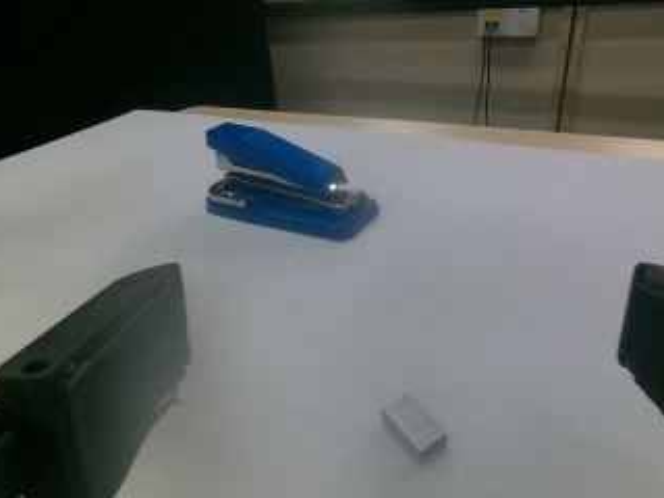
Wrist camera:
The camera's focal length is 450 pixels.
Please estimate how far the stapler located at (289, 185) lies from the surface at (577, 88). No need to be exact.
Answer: The real-world distance between the stapler located at (289, 185) and the surface at (577, 88) is approximately 1.31 meters.
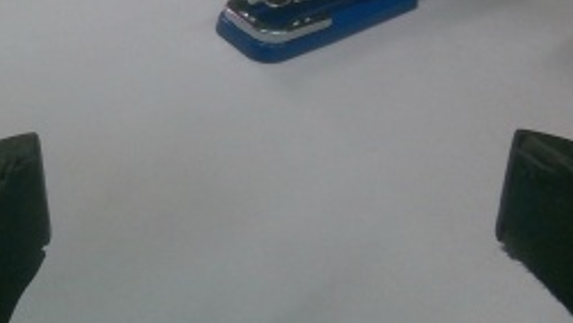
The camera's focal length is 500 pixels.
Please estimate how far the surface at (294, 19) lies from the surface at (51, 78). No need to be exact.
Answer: The real-world distance between the surface at (294, 19) and the surface at (51, 78) is approximately 0.14 meters.
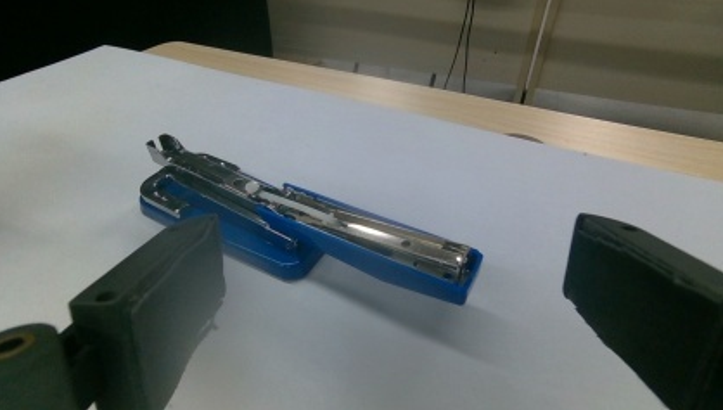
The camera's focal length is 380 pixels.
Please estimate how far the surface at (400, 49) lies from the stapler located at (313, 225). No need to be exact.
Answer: The real-world distance between the surface at (400, 49) and the stapler located at (313, 225) is approximately 1.34 meters.
